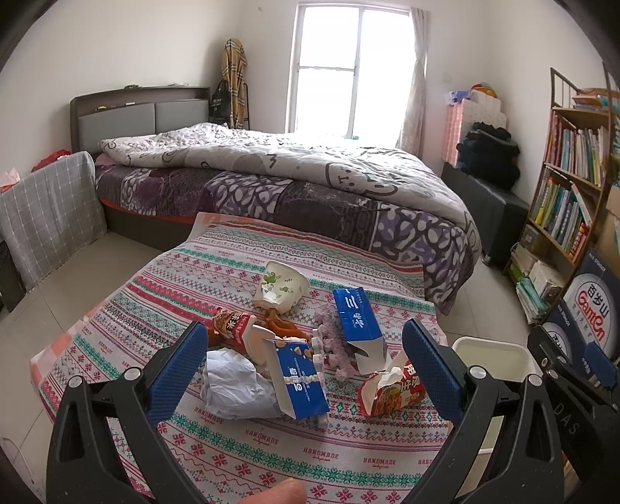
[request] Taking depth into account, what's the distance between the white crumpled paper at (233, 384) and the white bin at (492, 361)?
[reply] 46.8 centimeters
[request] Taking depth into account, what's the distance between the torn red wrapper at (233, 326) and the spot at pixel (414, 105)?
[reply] 249.7 centimeters
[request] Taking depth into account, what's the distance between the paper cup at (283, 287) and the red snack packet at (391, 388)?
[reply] 23.0 centimeters
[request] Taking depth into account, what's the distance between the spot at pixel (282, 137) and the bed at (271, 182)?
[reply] 114.0 centimeters
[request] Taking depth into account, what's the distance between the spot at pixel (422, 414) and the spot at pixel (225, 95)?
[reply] 278.0 centimeters
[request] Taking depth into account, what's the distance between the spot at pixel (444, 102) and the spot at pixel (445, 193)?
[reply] 198.9 centimeters
